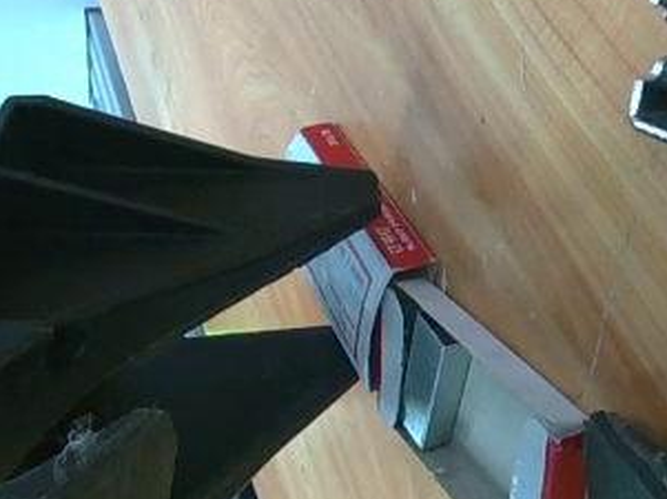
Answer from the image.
Q1. Estimate the real-world distance between pixel 548,38 and pixel 530,375.
A1. 2.4 inches

Q2. Which is more close to camera, pixel 561,9 or pixel 291,1?
A2. Pixel 561,9

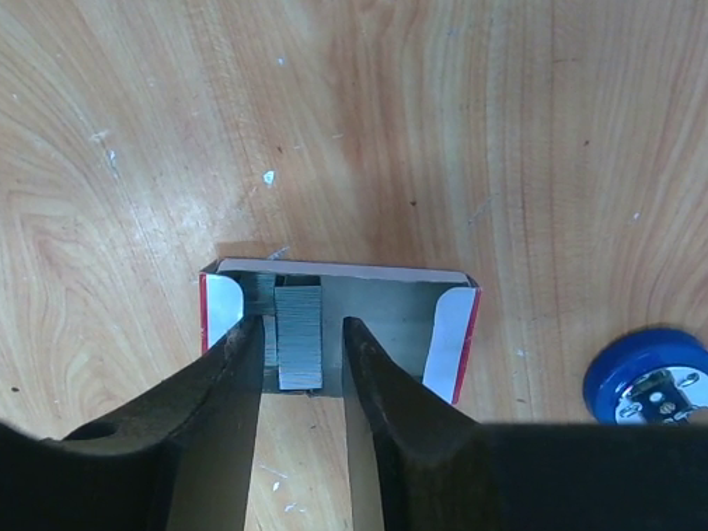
Q3. Estimate the real-world distance between pixel 460,217 and pixel 279,212.
A3. 1.9 inches

Q4. Which is more close to camera, pixel 450,7 or pixel 446,334?
A4. Pixel 450,7

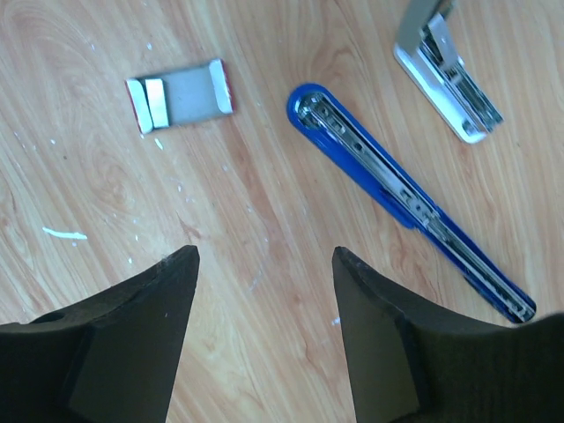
Q5. Estimate the real-world distance between pixel 485,126 and pixel 215,165.
A5. 8.2 inches

